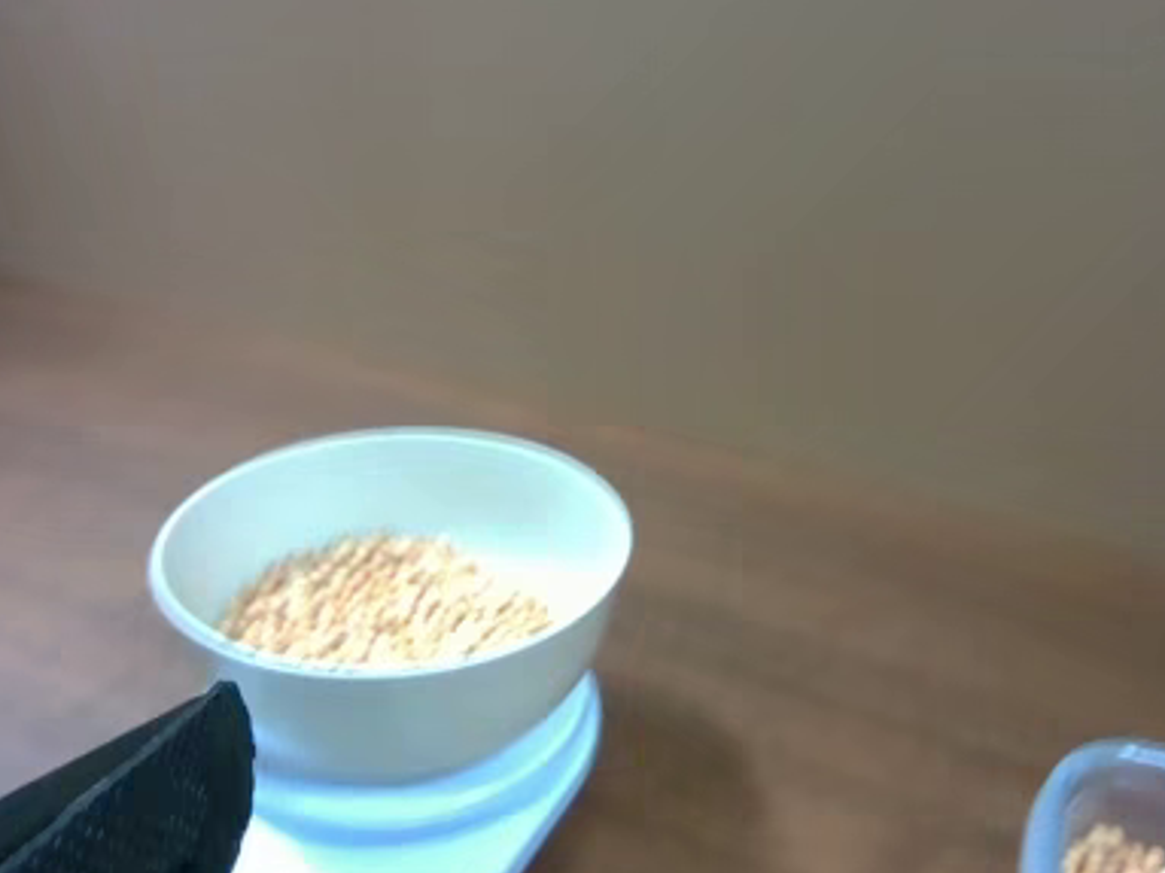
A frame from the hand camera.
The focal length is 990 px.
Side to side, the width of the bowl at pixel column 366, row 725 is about 14.3 cm.
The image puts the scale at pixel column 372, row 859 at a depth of 32.4 cm.
